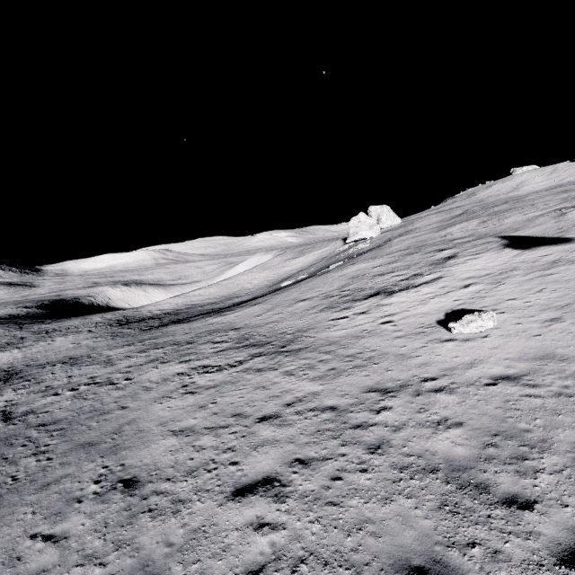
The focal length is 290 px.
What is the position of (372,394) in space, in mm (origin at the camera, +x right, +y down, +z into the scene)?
(3177, 4017, 10758)

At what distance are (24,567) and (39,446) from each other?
734 cm

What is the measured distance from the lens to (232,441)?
10289mm

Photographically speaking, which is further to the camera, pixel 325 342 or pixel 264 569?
pixel 325 342

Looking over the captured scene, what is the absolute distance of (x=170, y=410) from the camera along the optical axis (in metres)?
13.7

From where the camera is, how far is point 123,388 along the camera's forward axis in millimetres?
17875

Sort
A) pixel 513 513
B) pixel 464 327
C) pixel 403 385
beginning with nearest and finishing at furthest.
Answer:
pixel 513 513 < pixel 403 385 < pixel 464 327

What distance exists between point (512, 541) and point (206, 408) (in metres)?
11.0

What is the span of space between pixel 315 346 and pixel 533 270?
13.3m

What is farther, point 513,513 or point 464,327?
point 464,327

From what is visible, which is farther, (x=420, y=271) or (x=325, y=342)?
(x=420, y=271)

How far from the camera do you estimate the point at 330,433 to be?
9414 millimetres

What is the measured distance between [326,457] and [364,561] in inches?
112

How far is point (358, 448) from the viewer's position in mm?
8492

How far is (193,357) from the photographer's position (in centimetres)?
2050

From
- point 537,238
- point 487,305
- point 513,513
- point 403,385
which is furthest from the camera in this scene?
point 537,238

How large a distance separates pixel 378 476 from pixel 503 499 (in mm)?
2628

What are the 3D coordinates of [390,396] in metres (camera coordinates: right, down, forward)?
(3.71, 3.94, 10.37)

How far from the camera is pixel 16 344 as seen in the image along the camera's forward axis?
145ft

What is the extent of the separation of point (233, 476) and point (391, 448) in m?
4.76

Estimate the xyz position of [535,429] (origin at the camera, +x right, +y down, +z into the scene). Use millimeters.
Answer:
(6454, 3713, 7496)

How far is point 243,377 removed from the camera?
15.1 metres

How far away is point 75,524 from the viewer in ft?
27.4
